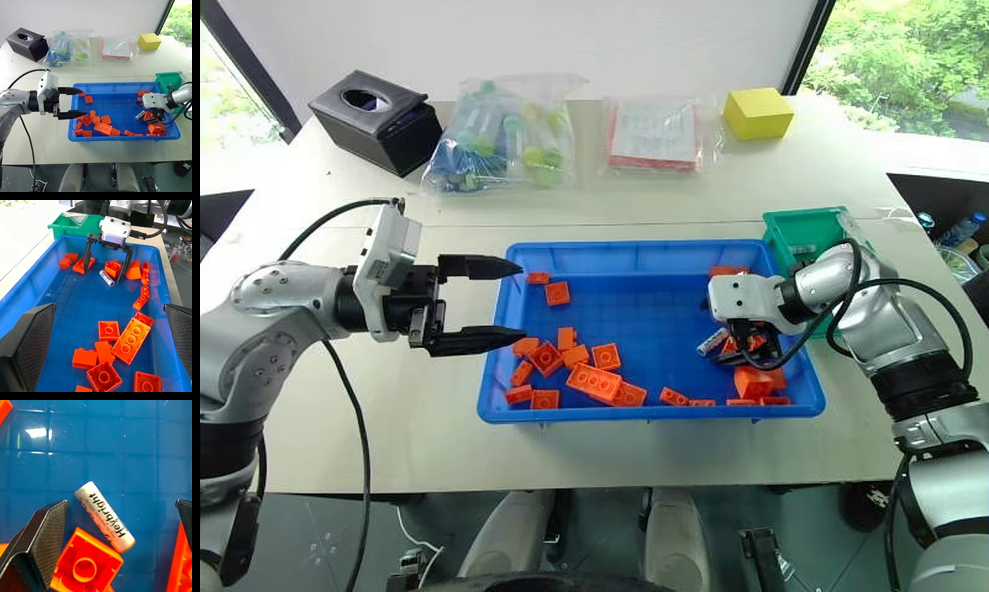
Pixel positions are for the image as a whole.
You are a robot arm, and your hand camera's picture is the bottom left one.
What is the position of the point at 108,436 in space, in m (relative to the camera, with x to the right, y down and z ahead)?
(0.010, -0.048, 0.126)

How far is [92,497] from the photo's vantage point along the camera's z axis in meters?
0.11

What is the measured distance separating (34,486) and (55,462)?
24 millimetres

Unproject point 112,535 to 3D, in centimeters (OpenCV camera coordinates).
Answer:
(1.2, 2.7, 10.7)

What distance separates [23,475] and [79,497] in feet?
0.15

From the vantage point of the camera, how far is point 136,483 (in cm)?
12.6

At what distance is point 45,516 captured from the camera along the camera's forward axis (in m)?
0.07

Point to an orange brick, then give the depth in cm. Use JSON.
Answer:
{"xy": [86, 567], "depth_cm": 10.8}

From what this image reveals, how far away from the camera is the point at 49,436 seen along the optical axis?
122 millimetres

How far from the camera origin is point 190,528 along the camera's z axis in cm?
8.5

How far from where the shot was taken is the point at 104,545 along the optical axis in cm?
11.3

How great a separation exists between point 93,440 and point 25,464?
0.182 feet

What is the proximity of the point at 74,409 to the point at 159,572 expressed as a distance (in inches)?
5.74

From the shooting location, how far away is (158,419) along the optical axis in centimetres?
13.1

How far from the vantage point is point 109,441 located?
0.13 m
